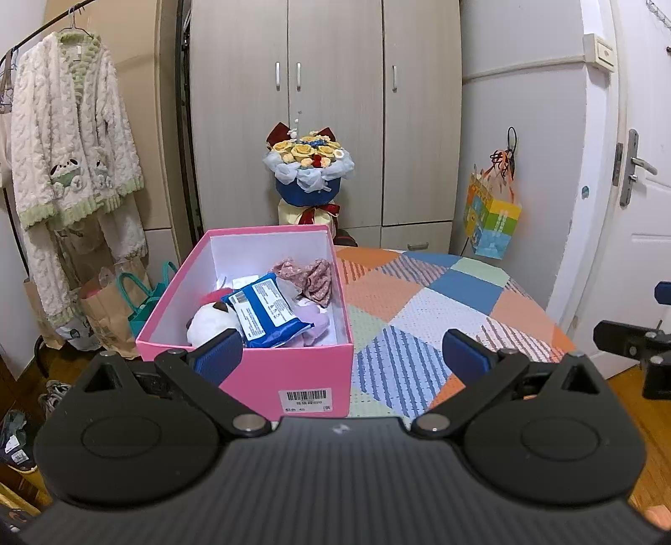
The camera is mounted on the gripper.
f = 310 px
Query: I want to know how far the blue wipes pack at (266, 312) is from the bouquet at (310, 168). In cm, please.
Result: 57 cm
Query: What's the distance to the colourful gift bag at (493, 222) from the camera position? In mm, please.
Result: 868 mm
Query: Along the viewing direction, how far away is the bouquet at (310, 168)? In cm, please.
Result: 85 cm
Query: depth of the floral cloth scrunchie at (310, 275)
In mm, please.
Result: 450 mm
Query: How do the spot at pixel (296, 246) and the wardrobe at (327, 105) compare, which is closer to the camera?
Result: the spot at pixel (296, 246)
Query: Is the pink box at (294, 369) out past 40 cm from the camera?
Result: no
